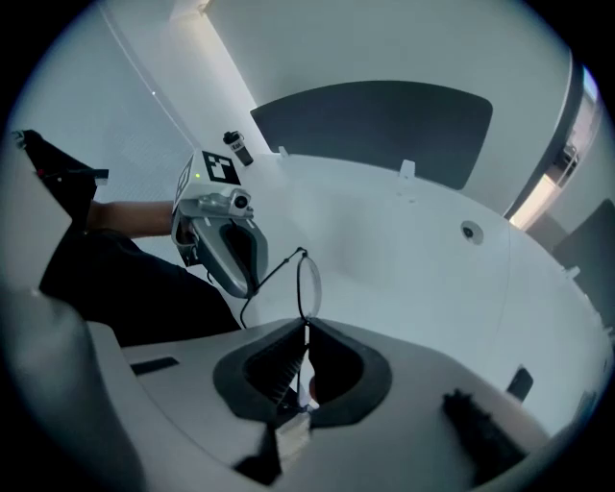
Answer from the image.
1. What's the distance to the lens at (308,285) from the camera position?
Approx. 0.301m.
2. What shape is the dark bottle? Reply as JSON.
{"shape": "cylindrical"}
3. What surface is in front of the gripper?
a smooth white surface
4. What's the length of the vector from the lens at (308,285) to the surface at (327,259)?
Approx. 0.070m.
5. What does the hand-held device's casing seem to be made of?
It seems to be made of plastic.
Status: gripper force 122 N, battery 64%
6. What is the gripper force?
122 N
